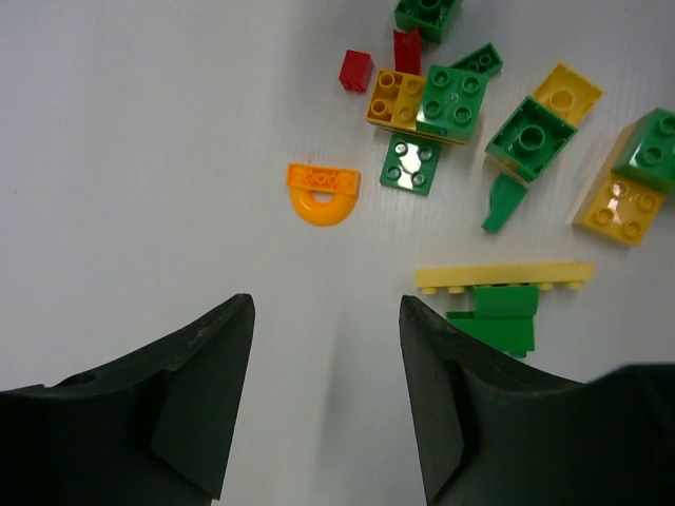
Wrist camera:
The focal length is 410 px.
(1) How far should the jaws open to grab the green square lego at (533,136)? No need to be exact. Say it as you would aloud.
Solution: thirty-one millimetres
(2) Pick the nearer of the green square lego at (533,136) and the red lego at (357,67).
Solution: the green square lego
